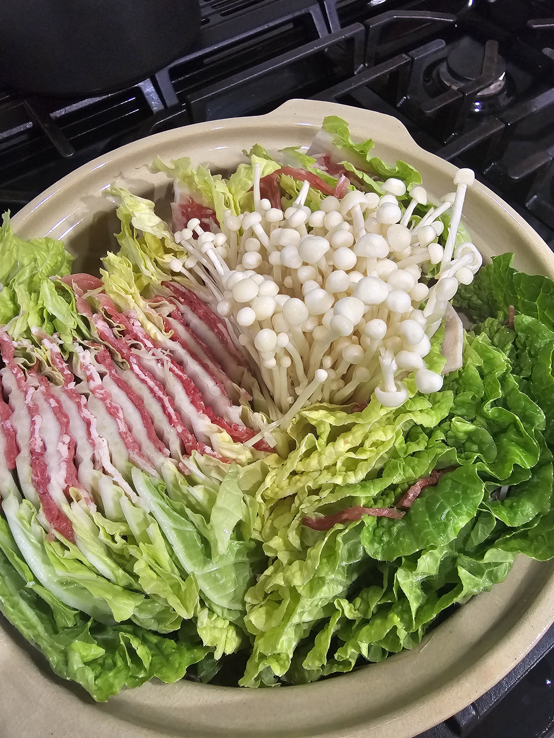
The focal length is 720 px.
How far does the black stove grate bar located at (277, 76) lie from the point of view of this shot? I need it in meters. 0.589 meters.
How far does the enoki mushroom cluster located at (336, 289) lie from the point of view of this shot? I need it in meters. 0.364 meters.
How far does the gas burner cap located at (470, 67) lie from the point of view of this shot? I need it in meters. 0.591 meters.
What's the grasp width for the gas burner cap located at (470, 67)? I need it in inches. 2.0 inches.
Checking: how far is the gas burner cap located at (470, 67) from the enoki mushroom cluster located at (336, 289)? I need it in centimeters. 33.4 centimeters.
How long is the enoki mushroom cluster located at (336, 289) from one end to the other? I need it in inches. 6.3 inches.
